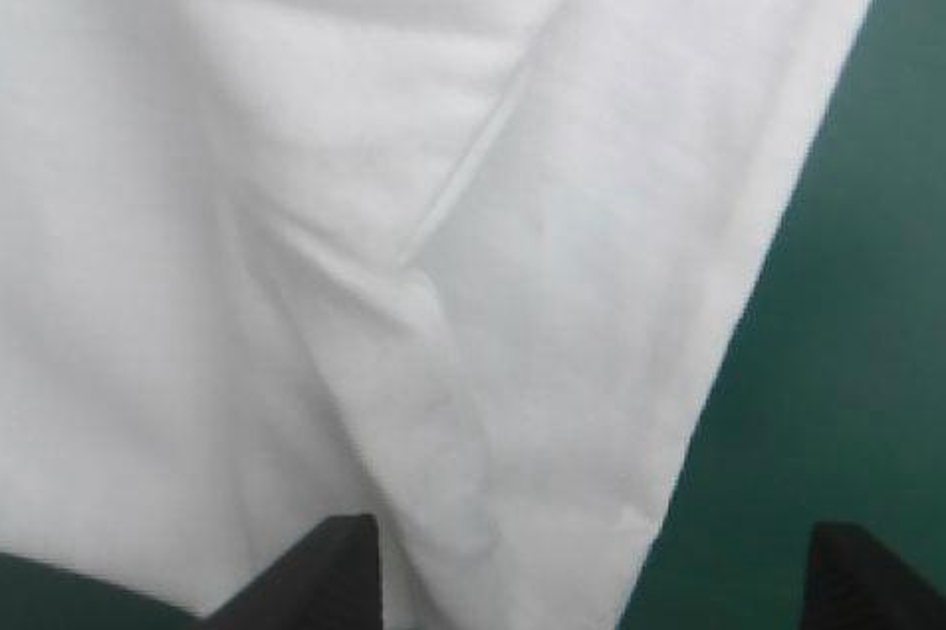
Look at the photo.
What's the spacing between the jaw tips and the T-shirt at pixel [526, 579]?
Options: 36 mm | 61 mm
36 mm

